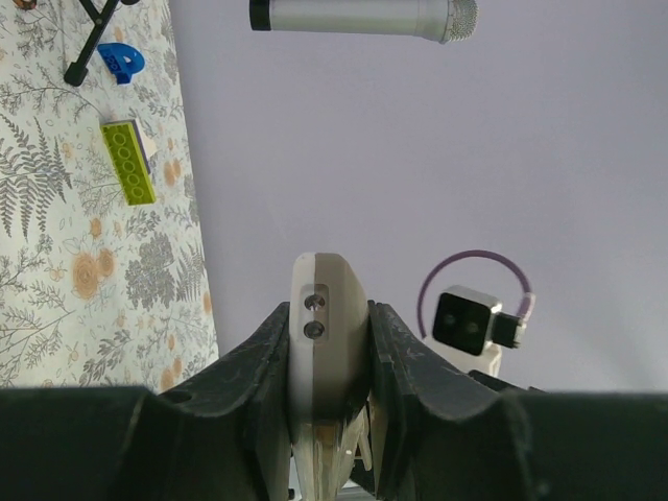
point-to-point distance pixel (116,69)–pixel (133,168) (cm) = 12.1
nearer the camera, pixel (496,425) or pixel (116,69) = pixel (496,425)
more remote of pixel (133,168) and pixel (126,454) = pixel (133,168)
pixel (534,339) depth (from camera) (cm) = 84.3
pixel (300,74) camera distance (cm) = 79.7
depth to pixel (27,87) (cm) = 38.7
